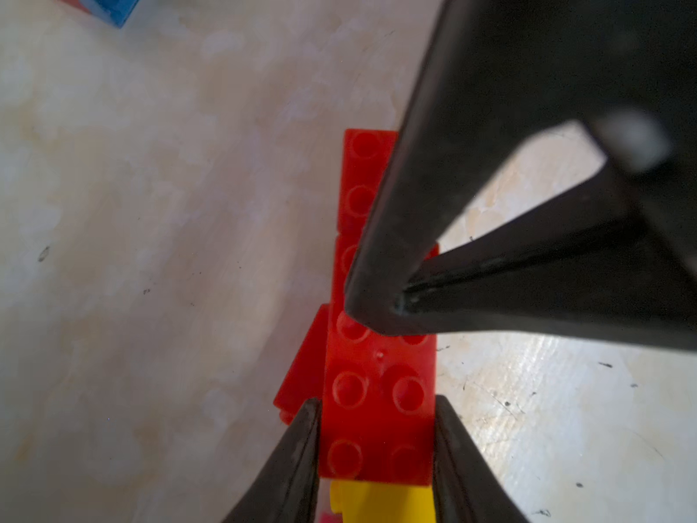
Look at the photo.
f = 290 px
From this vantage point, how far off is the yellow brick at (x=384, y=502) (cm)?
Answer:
about 9.4 centimetres
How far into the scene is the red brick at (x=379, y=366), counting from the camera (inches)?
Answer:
about 3.4 inches
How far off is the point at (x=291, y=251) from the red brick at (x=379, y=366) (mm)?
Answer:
about 81 millimetres
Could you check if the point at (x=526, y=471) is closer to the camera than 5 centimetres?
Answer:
no
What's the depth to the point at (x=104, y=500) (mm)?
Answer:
about 146 millimetres
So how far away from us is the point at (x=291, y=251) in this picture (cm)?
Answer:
about 15.0 centimetres
